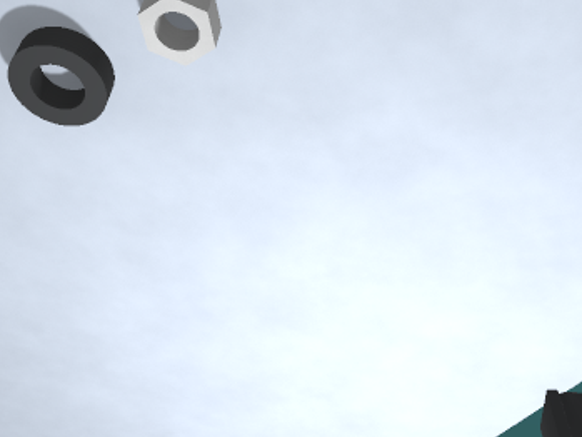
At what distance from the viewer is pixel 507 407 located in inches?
29.15

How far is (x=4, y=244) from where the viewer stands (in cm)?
65.8

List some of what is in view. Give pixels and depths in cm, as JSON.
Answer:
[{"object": "nut", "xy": [172, 35], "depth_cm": 49.7}]

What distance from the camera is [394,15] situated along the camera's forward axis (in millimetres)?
481

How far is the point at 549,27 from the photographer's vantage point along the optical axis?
474 millimetres

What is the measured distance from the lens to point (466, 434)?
0.779m

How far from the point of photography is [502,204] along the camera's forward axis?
57.1 cm

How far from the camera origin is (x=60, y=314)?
0.713m

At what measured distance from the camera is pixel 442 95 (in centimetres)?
51.5
